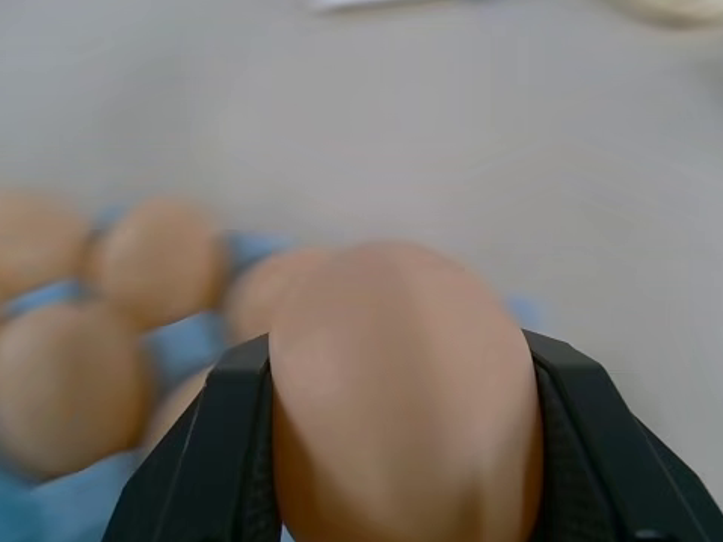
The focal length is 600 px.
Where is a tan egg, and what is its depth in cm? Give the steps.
Pixel: (409, 429)
Edges: (274, 427), (540, 415)
Span in the image = sqrt((540 - 274)^2 + (427 - 415)^2) = 266 px
True span ≈ 3.3 cm
Depth = focal length * true span / span in the image = 600 * 3.3 / 266 = 7.4 cm
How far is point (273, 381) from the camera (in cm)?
7.5
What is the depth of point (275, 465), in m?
0.07
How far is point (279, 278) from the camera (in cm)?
17.2
